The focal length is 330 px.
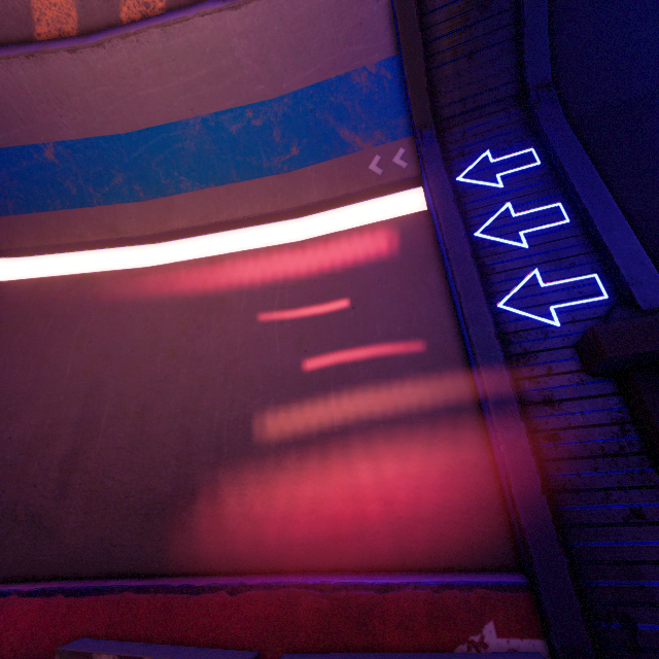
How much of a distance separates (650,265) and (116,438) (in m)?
9.21

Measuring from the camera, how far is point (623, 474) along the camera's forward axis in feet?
12.7

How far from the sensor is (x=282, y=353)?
6.53 m

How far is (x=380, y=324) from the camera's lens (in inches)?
246

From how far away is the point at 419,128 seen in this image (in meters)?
6.74

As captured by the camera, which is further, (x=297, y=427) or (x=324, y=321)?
(x=324, y=321)

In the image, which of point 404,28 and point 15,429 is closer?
point 404,28

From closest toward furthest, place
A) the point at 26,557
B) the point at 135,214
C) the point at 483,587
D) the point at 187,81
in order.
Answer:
the point at 483,587 < the point at 26,557 < the point at 187,81 < the point at 135,214

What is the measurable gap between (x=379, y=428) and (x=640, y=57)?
8085 millimetres

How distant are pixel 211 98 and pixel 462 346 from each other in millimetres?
7564

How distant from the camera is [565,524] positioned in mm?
3859

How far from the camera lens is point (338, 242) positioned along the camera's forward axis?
287 inches

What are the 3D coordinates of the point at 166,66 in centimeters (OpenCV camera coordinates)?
(-348, -562, 704)

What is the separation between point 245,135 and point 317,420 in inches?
264

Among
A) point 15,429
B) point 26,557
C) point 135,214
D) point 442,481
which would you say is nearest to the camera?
point 442,481

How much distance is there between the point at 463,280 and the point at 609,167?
3250 millimetres

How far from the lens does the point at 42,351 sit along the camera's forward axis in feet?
24.3

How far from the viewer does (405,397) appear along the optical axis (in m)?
5.55

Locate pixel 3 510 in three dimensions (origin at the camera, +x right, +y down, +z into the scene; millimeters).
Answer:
(-5938, 3293, 6004)

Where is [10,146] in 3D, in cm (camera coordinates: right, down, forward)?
(-774, -444, 800)

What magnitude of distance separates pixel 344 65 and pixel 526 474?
8126mm

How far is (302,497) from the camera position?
535cm
